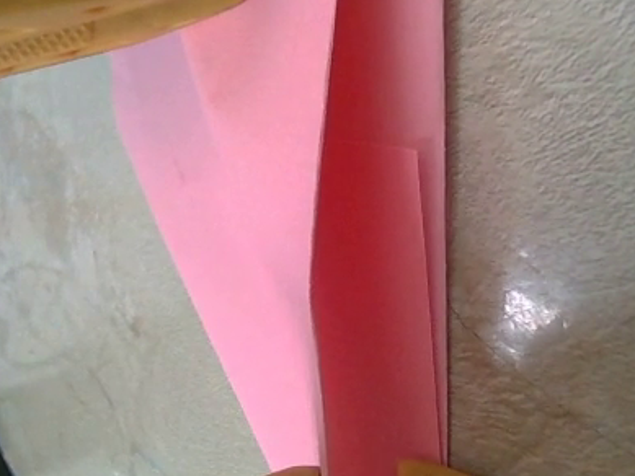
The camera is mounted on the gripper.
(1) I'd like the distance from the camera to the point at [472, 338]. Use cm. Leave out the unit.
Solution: 8.0
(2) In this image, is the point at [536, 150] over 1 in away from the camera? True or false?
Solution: True
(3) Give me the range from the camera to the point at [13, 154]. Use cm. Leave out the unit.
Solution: 23.0
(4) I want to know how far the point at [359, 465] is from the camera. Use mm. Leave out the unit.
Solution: 90
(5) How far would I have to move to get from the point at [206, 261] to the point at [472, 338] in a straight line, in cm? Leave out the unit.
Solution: 6.6
